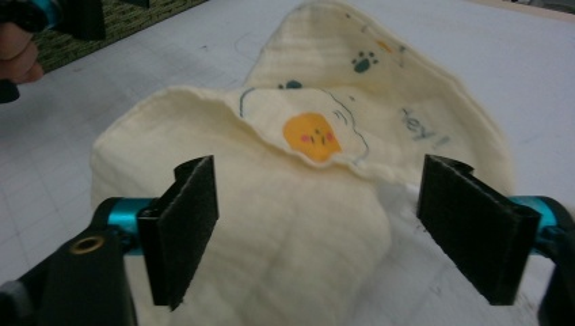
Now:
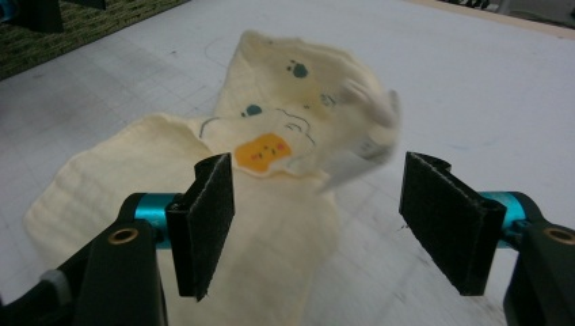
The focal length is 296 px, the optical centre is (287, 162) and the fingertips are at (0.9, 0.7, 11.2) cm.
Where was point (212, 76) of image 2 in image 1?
[242, 70]
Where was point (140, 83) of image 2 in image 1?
[173, 76]
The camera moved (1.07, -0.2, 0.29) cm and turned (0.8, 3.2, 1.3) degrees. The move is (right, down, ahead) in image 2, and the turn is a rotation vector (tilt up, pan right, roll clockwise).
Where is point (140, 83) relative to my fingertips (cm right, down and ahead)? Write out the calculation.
In image 1: (173, 76)
Lens distortion: small, but there's too little parallax to triangulate reliably
Estimated depth ≈ 27.5 cm
Right of the camera ≈ -13.8 cm
Down from the camera ≈ -7.4 cm
From the fingertips = (right, down, depth) − fingertips = (-13.8, -7.4, 27.5) − (0.9, 0.7, 11.2) = (-14.7, -8.1, 16.3) cm
Would the fingertips close on that exact spot? no
